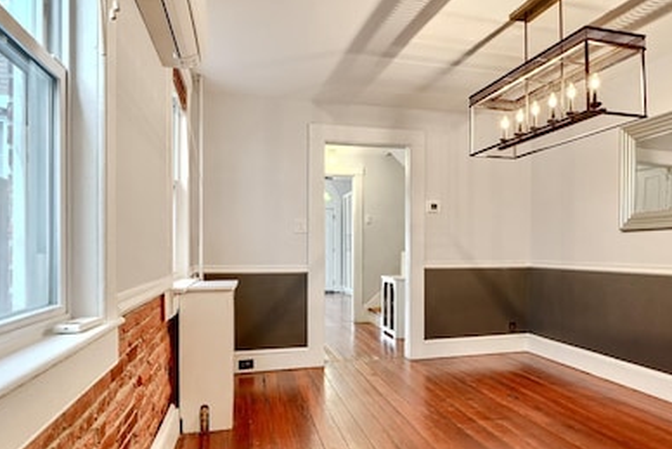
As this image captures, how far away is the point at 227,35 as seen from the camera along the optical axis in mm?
3115

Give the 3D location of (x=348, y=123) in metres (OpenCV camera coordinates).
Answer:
(0.15, -0.96, 4.46)

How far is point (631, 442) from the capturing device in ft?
7.85

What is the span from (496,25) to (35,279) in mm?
2739

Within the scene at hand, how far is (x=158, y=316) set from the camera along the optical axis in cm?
227

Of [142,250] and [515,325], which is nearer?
[142,250]

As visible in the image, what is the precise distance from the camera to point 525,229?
4.65 meters

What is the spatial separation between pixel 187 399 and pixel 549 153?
3.81 meters

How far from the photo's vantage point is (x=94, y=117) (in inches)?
53.8

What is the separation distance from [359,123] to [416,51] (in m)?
1.32

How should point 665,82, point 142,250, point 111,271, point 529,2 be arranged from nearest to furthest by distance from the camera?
point 111,271 → point 142,250 → point 529,2 → point 665,82

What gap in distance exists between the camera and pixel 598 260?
3.71 meters

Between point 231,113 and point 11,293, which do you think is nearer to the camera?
point 11,293

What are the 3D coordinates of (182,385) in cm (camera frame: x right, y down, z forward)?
(-89, 96, 279)

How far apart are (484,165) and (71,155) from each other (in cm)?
398

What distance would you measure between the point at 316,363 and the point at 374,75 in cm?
259

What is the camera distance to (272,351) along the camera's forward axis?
13.8ft

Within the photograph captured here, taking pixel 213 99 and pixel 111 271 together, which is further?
pixel 213 99

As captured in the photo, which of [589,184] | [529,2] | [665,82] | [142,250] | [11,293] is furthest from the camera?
[589,184]

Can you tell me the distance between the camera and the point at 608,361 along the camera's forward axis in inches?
139

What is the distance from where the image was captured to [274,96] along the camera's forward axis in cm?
430

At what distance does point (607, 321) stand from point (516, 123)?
203 centimetres

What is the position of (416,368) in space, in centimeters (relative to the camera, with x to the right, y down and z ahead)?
(75, 132, 409)
